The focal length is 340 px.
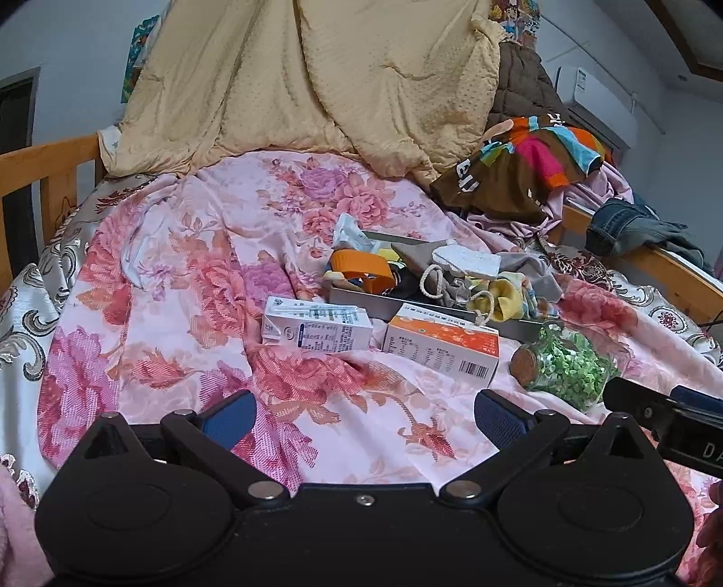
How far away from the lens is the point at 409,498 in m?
0.059

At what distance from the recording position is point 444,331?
37.4 centimetres

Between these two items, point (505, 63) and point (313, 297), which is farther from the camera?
point (505, 63)

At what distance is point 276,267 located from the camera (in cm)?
47.7

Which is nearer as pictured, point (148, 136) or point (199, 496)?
point (199, 496)

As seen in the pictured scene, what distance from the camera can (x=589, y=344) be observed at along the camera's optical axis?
377mm

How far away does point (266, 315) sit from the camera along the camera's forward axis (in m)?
0.328

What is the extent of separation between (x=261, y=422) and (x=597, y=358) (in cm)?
39.1

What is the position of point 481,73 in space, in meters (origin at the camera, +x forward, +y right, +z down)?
(0.820, 0.360, -0.745)

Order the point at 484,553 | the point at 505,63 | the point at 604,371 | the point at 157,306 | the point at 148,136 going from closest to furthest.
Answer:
the point at 484,553 < the point at 157,306 < the point at 604,371 < the point at 148,136 < the point at 505,63

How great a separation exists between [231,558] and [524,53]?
1.378 meters

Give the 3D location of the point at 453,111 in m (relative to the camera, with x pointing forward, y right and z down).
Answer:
(0.891, 0.270, -0.620)

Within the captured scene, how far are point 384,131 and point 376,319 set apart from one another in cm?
76.0

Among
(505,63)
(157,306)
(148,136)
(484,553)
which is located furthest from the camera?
(505,63)

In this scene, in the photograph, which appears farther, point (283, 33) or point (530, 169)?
point (283, 33)

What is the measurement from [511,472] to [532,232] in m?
0.807

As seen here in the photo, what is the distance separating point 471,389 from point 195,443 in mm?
316

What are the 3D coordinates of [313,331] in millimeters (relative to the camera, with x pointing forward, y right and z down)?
(342, -53, 20)

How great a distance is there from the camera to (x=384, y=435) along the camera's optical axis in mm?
244

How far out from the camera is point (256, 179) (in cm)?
72.6

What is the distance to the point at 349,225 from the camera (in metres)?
0.498

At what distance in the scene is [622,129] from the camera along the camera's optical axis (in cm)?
145.9

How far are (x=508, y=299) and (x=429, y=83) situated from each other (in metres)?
0.953
